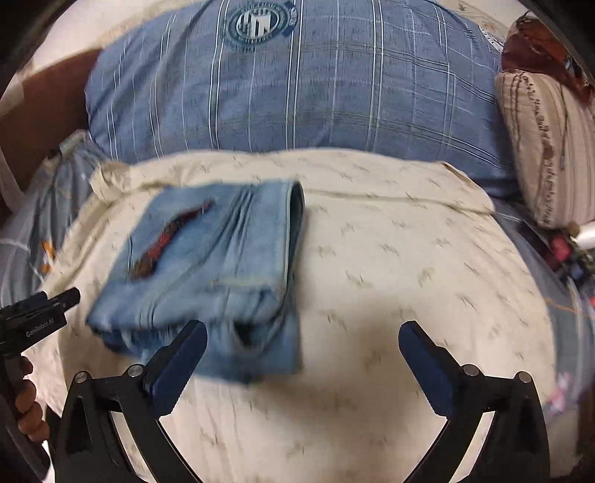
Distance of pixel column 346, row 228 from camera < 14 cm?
No.
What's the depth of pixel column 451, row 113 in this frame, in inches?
Somewhere near 12.4 in.
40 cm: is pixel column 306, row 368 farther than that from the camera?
No.
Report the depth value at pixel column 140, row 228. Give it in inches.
Depth: 8.6 in.
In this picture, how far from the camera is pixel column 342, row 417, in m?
0.146 m, roughly.
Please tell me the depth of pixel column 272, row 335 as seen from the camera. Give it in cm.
Approximately 16.1 cm.
